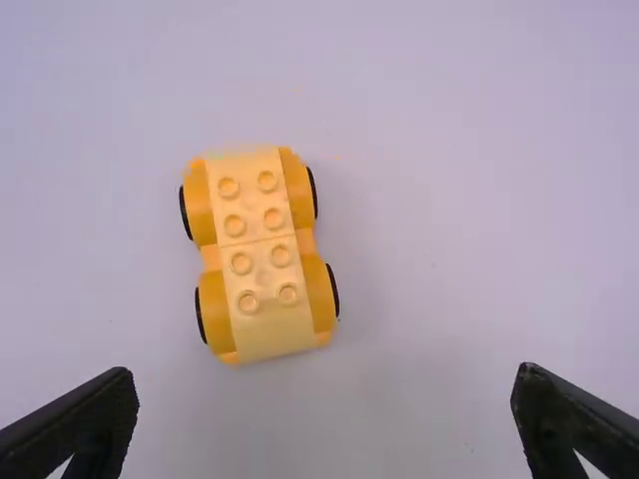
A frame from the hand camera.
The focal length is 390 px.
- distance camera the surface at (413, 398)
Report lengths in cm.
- 19.2 centimetres
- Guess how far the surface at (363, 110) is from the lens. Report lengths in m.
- 0.220 metres
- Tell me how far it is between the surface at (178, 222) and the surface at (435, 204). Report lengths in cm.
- 13.6 centimetres
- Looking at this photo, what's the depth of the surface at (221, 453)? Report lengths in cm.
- 17.7 centimetres
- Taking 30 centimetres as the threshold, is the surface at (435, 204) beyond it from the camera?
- no
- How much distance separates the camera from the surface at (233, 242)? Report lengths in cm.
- 15.6 centimetres
